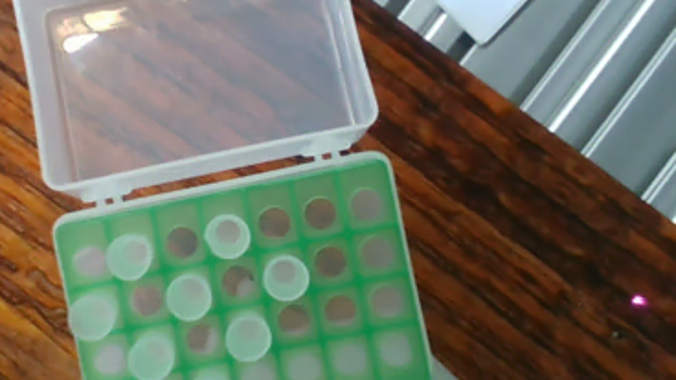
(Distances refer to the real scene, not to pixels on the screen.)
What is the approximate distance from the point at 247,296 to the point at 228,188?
39 mm

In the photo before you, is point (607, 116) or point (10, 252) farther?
point (607, 116)

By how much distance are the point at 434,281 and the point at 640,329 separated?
109 mm

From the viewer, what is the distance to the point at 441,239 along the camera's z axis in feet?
1.440

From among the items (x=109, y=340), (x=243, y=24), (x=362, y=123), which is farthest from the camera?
(x=243, y=24)

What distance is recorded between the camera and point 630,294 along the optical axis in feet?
1.478

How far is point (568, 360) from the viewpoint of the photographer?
44.8cm

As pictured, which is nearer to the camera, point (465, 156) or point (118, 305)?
point (118, 305)

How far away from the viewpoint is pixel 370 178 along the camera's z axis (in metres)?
0.299

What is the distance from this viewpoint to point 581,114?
0.446 m

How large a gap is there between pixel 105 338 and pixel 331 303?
80 millimetres

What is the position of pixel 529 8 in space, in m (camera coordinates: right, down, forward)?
(0.098, -0.093, 0.441)

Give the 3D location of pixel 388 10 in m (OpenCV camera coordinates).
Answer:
(0.026, -0.093, 0.432)

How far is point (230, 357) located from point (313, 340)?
3.0cm

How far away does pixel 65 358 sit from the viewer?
417mm

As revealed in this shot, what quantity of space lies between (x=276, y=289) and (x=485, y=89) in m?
0.201

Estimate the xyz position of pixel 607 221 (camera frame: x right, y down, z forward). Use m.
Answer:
(0.138, 0.016, 0.448)

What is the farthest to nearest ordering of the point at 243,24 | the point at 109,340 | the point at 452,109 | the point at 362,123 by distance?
the point at 452,109 > the point at 243,24 > the point at 362,123 > the point at 109,340

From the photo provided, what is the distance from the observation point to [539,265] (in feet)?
1.459

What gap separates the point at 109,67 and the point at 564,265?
0.252 metres

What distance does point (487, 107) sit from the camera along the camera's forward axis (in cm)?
43.9

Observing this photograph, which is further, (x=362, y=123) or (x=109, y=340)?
(x=362, y=123)

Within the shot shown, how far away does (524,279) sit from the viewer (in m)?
0.444
